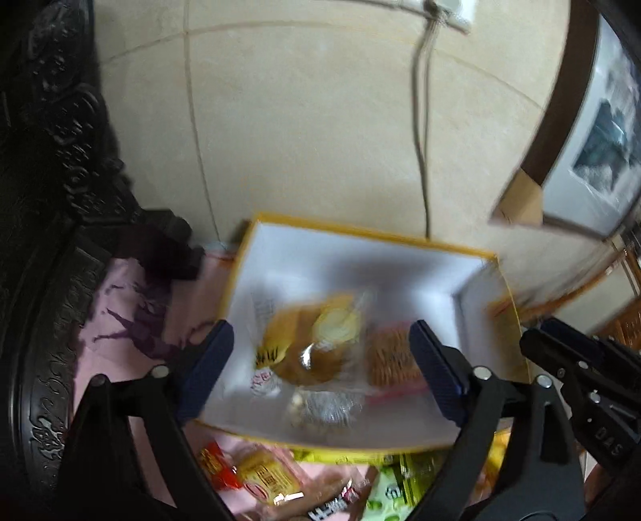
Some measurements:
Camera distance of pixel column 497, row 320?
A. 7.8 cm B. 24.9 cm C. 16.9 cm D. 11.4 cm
B
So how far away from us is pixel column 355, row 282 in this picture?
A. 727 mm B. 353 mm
B
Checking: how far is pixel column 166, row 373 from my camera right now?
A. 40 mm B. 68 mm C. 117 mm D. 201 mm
B
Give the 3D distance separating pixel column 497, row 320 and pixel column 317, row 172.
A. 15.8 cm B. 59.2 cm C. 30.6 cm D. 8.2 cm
C
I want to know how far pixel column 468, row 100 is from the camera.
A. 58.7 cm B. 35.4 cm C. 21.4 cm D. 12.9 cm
C
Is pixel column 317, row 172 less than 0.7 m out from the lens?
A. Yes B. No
A
